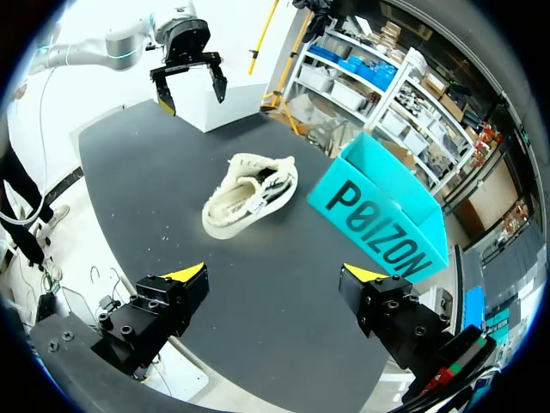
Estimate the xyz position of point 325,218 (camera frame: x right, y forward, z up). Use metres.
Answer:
(0.124, 0.443, -0.036)

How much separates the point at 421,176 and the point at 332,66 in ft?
6.048

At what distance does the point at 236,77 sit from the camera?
55.8 centimetres

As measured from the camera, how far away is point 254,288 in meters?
0.293

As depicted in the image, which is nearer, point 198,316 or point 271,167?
point 198,316

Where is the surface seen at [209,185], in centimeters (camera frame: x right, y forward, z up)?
(-15.1, 39.3, 4.3)

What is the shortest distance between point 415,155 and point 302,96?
1.691 meters

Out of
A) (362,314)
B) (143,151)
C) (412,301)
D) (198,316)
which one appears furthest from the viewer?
(143,151)

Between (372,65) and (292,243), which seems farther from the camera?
(372,65)

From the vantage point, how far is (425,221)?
0.486m

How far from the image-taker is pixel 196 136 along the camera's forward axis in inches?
18.96

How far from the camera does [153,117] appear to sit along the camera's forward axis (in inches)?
18.98

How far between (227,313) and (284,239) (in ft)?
0.615

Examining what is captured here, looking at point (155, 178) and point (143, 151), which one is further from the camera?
point (143, 151)

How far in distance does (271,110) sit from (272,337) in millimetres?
2510

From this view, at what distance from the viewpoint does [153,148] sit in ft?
1.323

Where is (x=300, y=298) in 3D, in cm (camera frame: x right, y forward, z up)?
(4.6, 30.5, -17.7)

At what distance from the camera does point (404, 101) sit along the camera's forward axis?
4.578 feet

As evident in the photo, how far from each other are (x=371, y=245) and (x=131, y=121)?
0.846 m

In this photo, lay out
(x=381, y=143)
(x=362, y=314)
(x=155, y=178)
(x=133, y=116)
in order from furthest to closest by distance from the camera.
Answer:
1. (x=381, y=143)
2. (x=133, y=116)
3. (x=155, y=178)
4. (x=362, y=314)

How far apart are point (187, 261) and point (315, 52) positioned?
2.501 meters

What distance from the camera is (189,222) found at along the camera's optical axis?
1.068ft

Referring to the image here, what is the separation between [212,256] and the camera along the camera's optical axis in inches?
11.94
